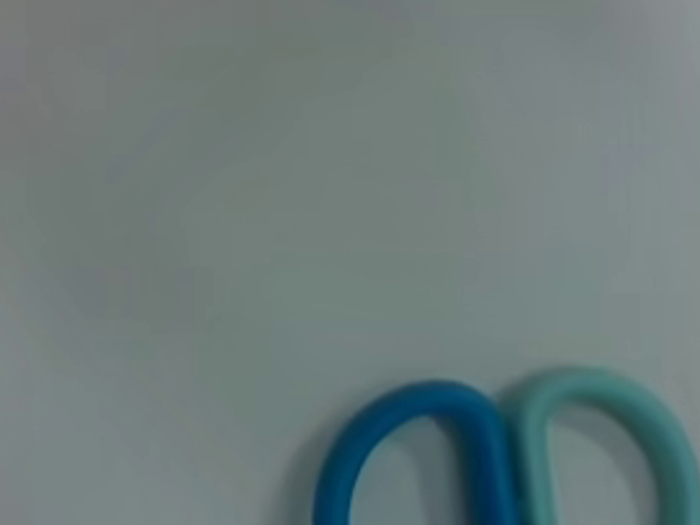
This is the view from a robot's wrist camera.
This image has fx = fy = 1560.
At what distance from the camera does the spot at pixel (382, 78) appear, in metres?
Looks like 0.207 metres.
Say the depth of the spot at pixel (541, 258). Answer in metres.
Roughly 0.210 metres from the viewpoint.
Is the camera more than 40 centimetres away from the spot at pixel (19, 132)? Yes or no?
no
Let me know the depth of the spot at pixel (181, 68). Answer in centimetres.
I'd say 20.0 centimetres.
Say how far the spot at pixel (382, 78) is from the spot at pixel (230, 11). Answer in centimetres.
approx 2.2 centimetres
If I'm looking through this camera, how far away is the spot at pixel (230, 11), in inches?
Approximately 8.0 inches.
